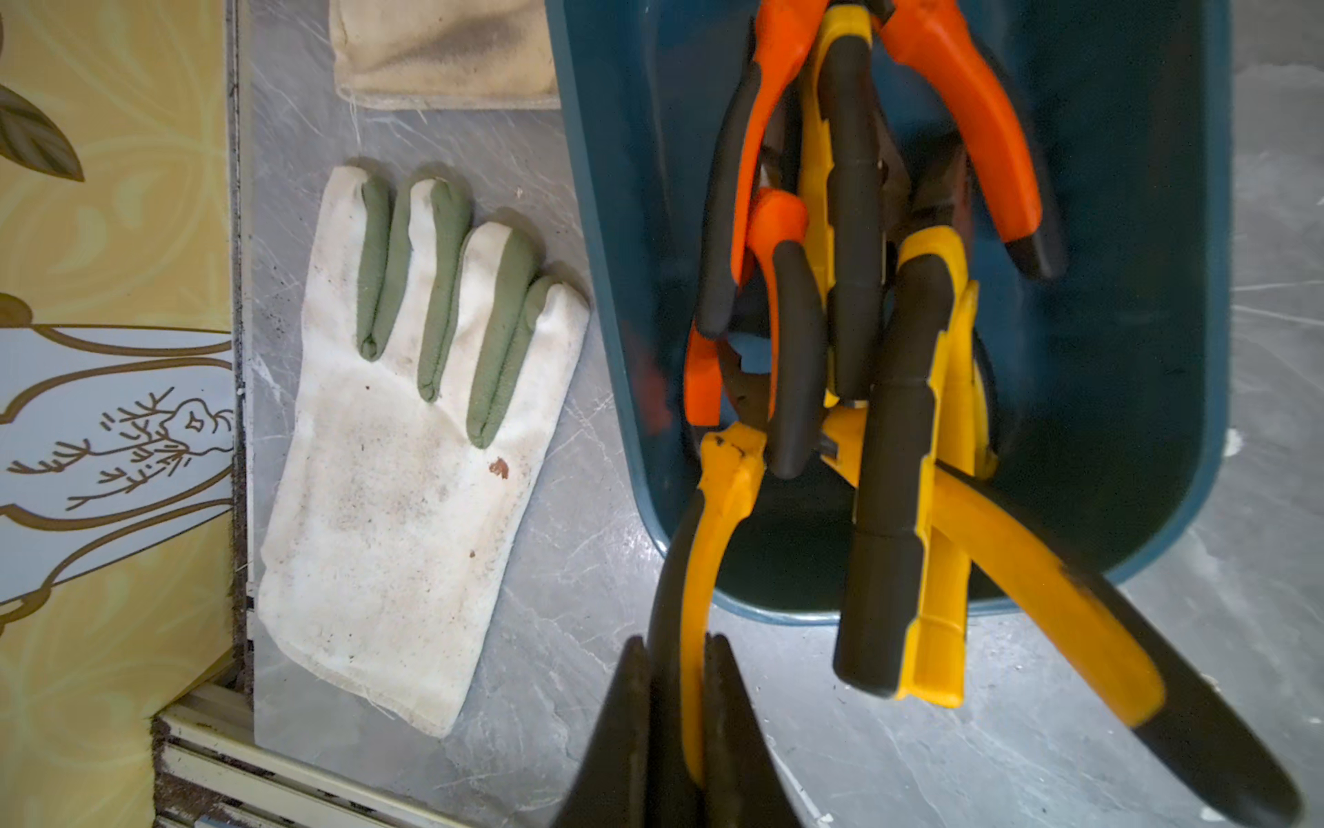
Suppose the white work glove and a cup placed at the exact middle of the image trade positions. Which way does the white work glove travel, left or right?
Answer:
Right
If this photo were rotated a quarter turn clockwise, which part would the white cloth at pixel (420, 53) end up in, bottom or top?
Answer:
Top
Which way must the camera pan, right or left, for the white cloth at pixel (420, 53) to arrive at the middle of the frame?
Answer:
Left
